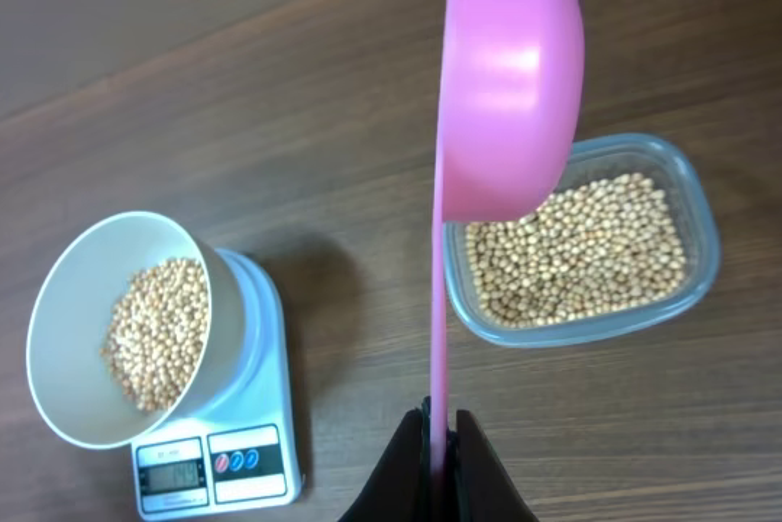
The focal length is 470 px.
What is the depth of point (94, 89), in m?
0.56
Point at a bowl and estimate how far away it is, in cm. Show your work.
Location: (87, 411)
Edge pixels: (28, 372), (233, 277)
Apparent size = sqrt((233 - 28)**2 + (372 - 277)**2) = 226 px
Real size ~ 17.0 cm
Distance = focal length * real size / apparent size = 470 * 17.0 / 226 = 35.4 cm
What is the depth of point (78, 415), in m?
0.34
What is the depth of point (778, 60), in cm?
34.9
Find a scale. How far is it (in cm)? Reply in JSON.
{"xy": [216, 461], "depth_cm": 37.9}
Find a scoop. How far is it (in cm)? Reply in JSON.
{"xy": [511, 38], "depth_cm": 10.8}
